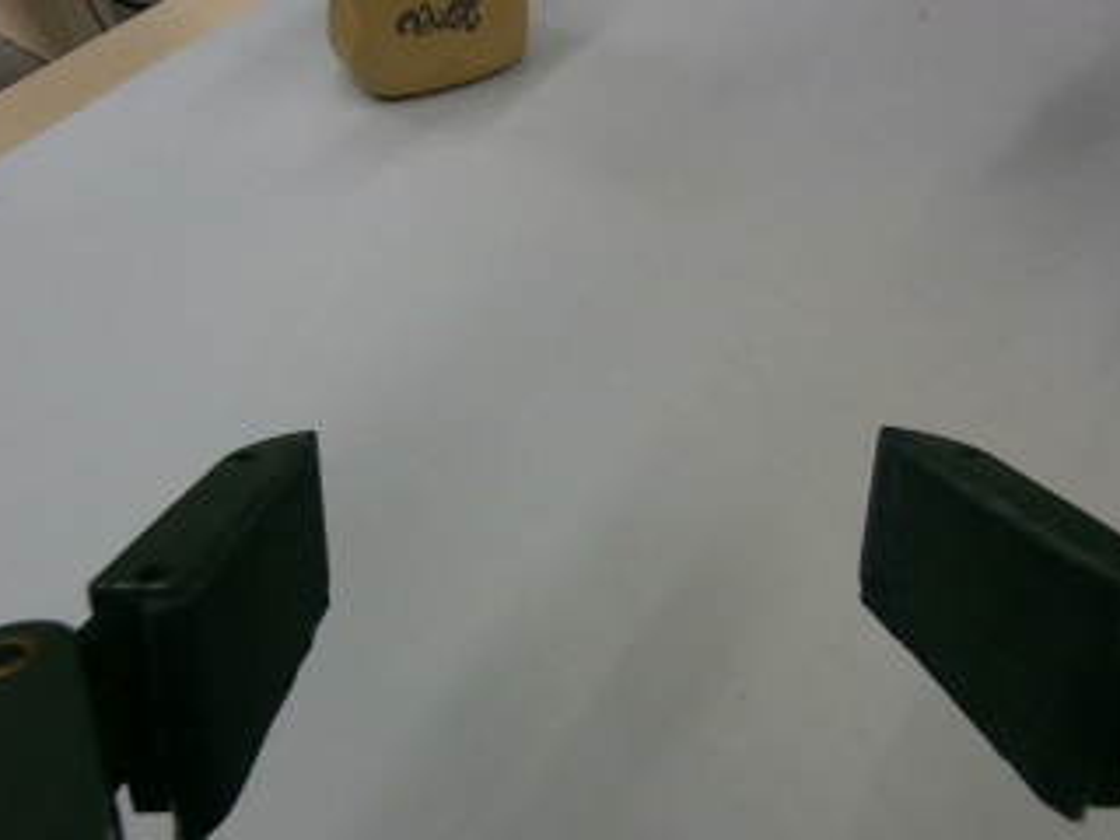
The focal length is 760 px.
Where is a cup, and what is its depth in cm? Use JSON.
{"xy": [425, 43], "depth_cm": 30.2}
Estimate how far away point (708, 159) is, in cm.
28.6
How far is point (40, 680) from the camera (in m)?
0.060
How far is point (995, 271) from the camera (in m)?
0.242
